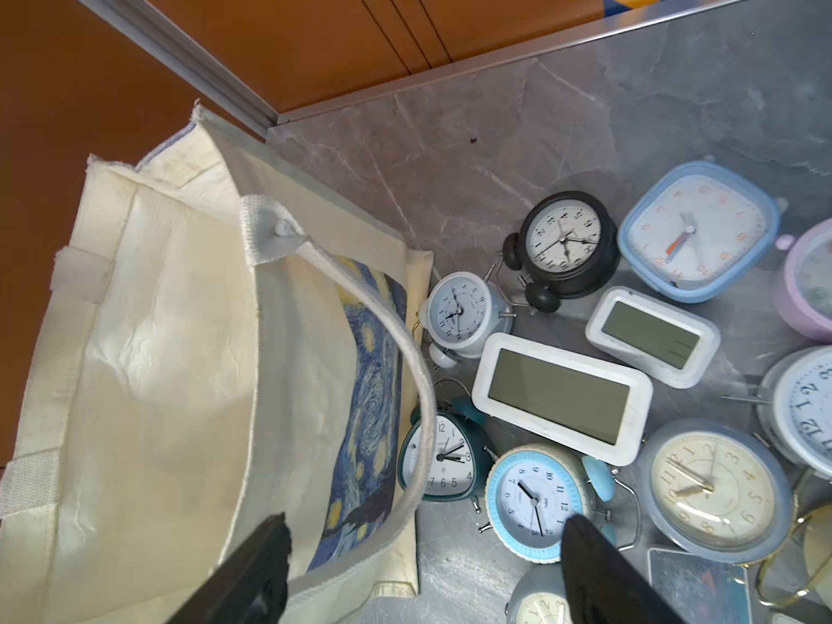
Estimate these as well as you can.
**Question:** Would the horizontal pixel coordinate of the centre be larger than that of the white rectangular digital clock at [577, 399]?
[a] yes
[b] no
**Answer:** [b] no

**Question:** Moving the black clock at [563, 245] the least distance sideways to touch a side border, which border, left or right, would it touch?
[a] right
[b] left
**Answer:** [a] right

